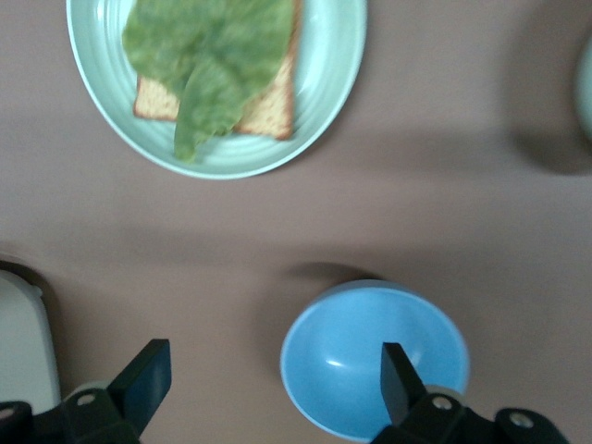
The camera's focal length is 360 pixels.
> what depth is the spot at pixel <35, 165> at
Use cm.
30.2 cm
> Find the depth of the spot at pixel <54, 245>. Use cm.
32.2 cm
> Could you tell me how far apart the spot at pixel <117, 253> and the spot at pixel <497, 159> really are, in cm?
32.4 cm
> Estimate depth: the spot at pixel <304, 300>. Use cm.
31.5 cm
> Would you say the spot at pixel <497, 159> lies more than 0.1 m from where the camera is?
yes
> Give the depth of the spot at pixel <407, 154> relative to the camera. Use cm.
27.2 cm
